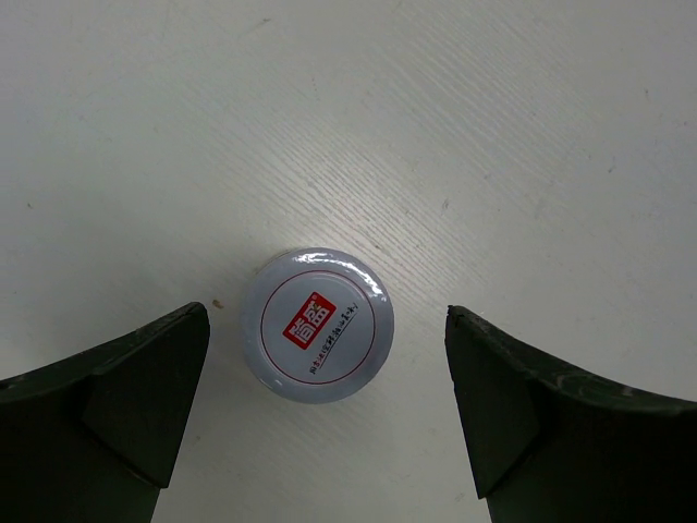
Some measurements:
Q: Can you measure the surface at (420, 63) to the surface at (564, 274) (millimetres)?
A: Close to 165 millimetres.
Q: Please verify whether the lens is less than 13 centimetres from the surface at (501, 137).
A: no
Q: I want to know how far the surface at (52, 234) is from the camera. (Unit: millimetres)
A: About 235 millimetres.
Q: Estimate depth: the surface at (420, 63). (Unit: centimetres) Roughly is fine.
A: Roughly 26 centimetres from the viewpoint.
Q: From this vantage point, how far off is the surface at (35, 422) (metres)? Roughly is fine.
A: Depth: 0.07 metres.
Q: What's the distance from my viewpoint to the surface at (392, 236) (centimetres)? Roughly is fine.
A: It's about 26 centimetres away.
